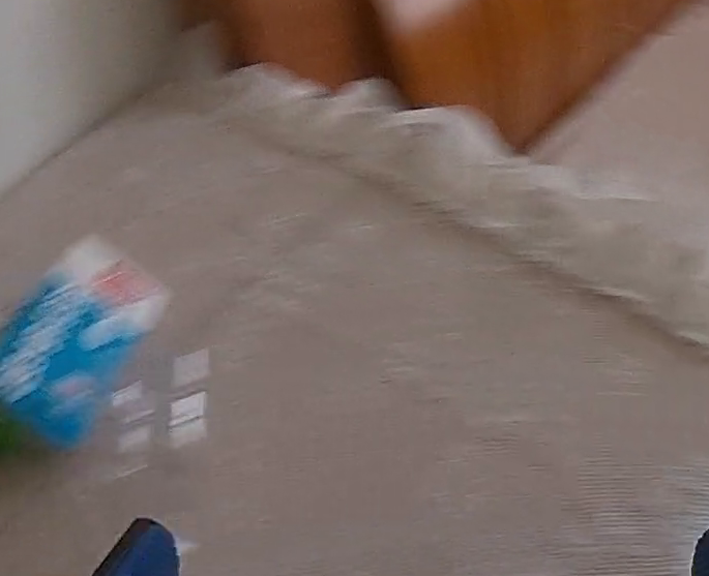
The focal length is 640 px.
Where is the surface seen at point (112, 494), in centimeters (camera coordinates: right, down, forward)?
(-13.3, 10.7, 31.3)

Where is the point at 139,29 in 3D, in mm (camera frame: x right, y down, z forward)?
(-218, -259, 575)

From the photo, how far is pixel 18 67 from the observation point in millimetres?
496

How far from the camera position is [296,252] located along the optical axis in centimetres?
41.4

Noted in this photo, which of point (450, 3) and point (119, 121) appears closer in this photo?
point (119, 121)

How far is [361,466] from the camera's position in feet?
1.009

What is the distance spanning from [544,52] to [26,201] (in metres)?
0.709

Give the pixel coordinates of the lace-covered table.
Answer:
[394,514]

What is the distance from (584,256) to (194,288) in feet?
0.810

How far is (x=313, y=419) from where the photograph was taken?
0.330 meters

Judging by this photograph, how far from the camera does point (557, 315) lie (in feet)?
1.158

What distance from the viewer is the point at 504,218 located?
0.406 metres

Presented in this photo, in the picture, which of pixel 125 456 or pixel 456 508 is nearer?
pixel 456 508

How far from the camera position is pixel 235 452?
0.322 m

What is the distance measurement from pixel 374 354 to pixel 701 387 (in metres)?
0.183

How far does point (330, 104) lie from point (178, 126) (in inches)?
5.58

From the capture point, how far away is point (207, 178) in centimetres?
48.4
